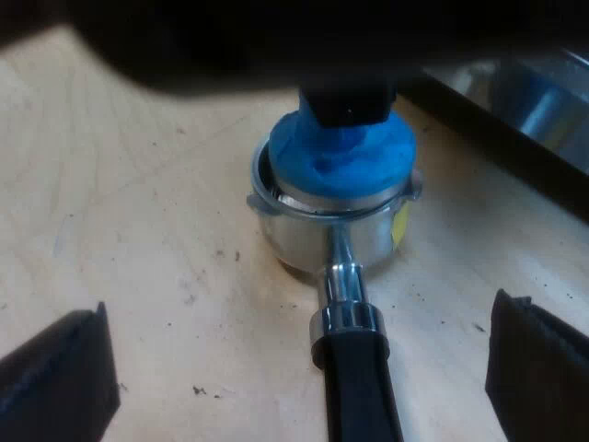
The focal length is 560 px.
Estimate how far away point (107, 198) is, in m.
0.242
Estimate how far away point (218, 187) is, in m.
0.250
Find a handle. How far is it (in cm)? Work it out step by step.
Position in the image: (352, 358)
Edge pixels: (326, 394), (390, 384)
Size in pixels = sqrt((390 - 326)^2 + (394 - 384)^2) = 65 px
Physical size: about 2.0 cm
Distance from the camera = focal length * physical size / size in pixels = 560 * 2.0 / 65 = 17.2 cm
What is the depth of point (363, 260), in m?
0.207
